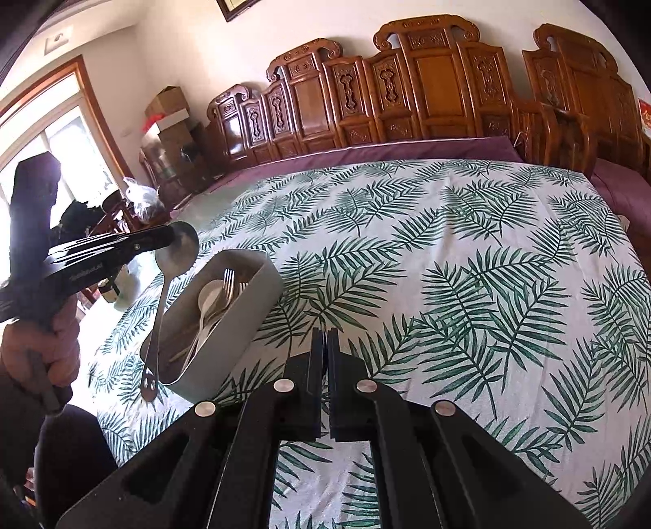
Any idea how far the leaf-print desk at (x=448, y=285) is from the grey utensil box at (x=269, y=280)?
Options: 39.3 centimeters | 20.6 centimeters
20.6 centimeters
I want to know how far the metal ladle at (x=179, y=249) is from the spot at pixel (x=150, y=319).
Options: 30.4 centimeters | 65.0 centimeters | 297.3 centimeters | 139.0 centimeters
30.4 centimeters
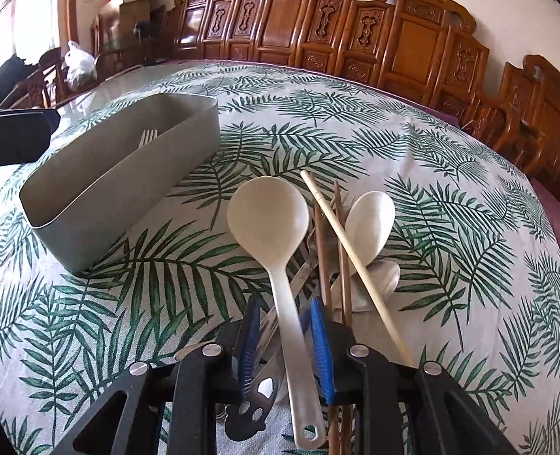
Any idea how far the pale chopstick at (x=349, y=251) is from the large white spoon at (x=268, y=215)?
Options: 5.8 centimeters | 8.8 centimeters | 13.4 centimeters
5.8 centimeters
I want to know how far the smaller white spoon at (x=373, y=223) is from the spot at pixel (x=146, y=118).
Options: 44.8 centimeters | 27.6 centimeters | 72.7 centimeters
27.6 centimeters
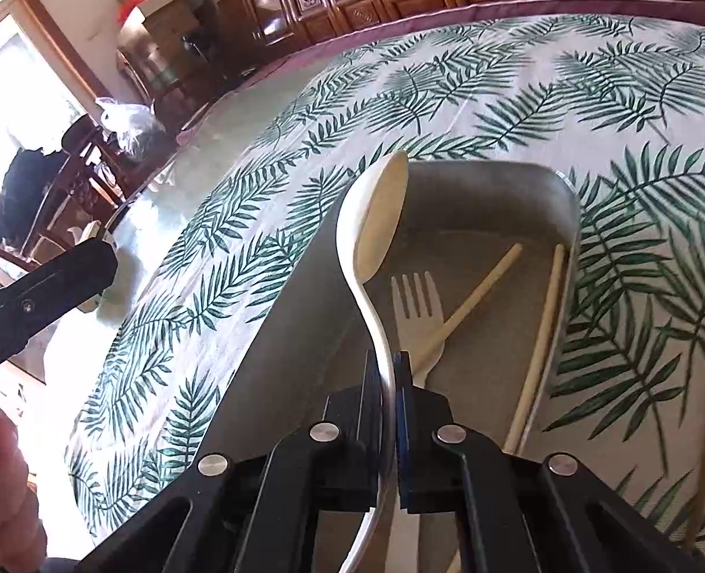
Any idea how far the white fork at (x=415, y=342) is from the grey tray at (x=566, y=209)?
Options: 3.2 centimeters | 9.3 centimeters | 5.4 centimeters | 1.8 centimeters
9.3 centimeters
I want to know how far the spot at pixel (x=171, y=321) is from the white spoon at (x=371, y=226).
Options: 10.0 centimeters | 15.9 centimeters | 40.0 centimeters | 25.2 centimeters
25.2 centimeters
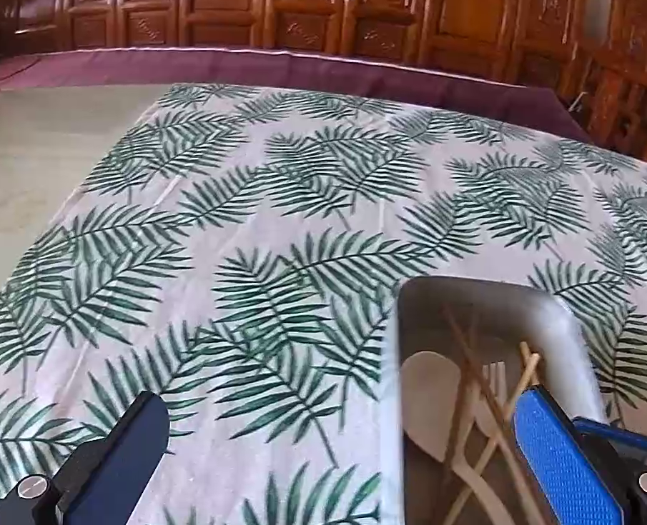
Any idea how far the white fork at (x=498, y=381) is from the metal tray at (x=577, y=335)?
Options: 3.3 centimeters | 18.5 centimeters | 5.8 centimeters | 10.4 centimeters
5.8 centimeters
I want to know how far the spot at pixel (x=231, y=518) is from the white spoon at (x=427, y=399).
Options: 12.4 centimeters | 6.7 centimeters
12.4 centimeters
